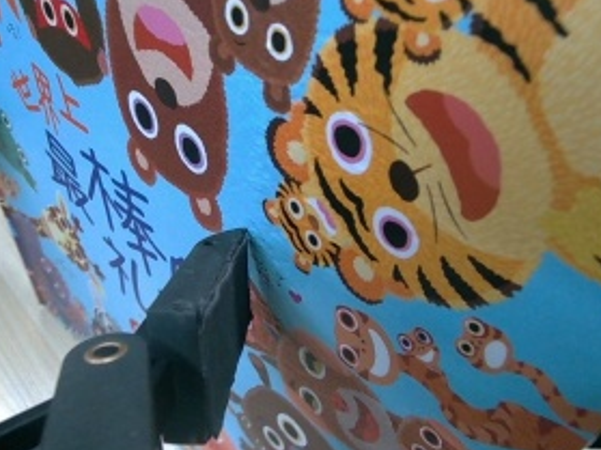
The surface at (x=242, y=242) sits 0.097 meters from the camera.
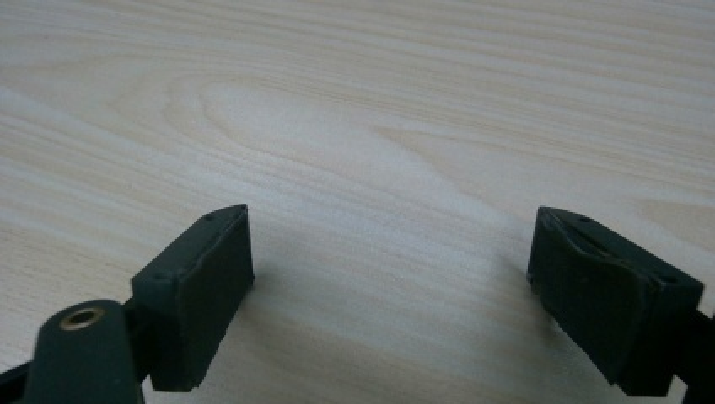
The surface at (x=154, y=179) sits 0.122 meters from the camera.
